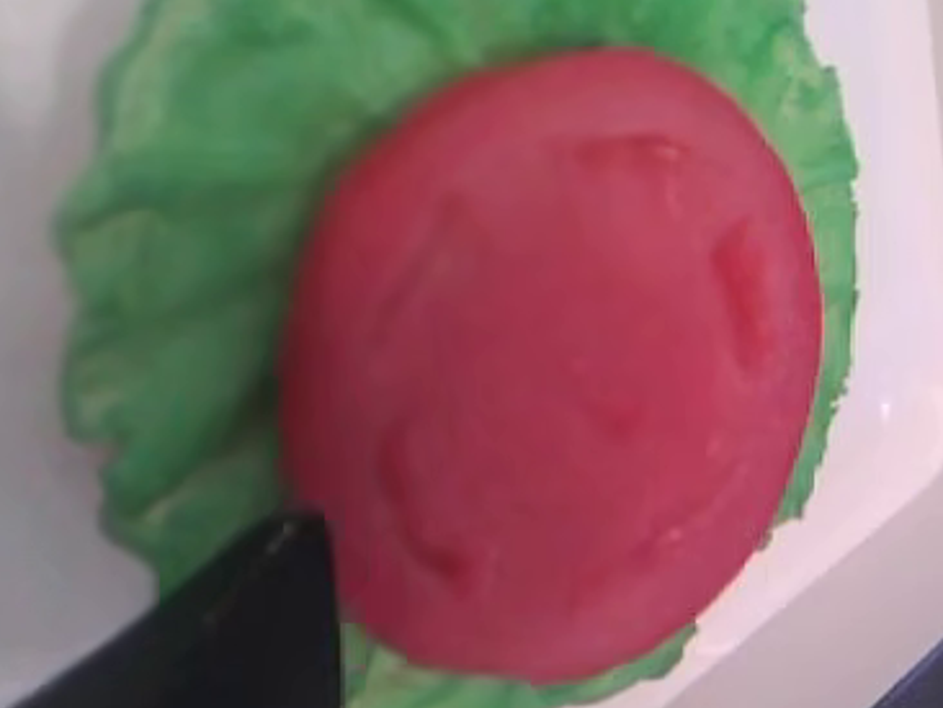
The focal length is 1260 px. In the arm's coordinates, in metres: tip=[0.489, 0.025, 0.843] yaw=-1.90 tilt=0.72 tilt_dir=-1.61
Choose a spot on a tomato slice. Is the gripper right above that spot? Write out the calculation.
Tomato slice: pixel (552, 359)
Going straight down, the gripper lands at: (506, 492)
Offset right in the image ≈ 0.007 m
Offset up in the image ≈ 0.015 m
Image right, in the arm's axes = (cos(yaw), sin(yaw)) = (cos(-1.90), sin(-1.90)) = (-0.323, -0.946)
Image up, in the arm's axes = (-sin(yaw), cos(yaw)) = (0.946, -0.323)
Move = offset right · image right + offset up · image up = 0.007 · (-0.323, -0.946) + 0.015 · (0.946, -0.323) = (0.012, -0.011) m
Target = tip + move = (0.489, 0.025) + (0.012, -0.011) = (0.501, 0.014) m
Distance to move = √(0.012² + (-0.011)²) = 0.016 m
Lined up (within 0.02 m)? 0.016 < 0.02, so yes
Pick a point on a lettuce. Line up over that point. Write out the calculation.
Lettuce: pixel (215, 204)
Going straight down, the gripper lands at: (506, 492)
Offset right in the image ≈ -0.025 m
Offset up in the image ≈ 0.034 m
Image right, in the arm's axes = (cos(yaw), sin(yaw)) = (cos(-1.90), sin(-1.90)) = (-0.323, -0.946)
Image up, in the arm's axes = (-sin(yaw), cos(yaw)) = (0.946, -0.323)
Move = offset right · image right + offset up · image up = -0.025 · (-0.323, -0.946) + 0.034 · (0.946, -0.323) = (0.040, 0.013) m
Target = tip + move = (0.489, 0.025) + (0.040, 0.013) = (0.529, 0.038) m
Distance to move = √(0.040² + 0.013²) = 0.042 m
Already lined up (within 0.02 m)? 0.042 ≥ 0.02, so no
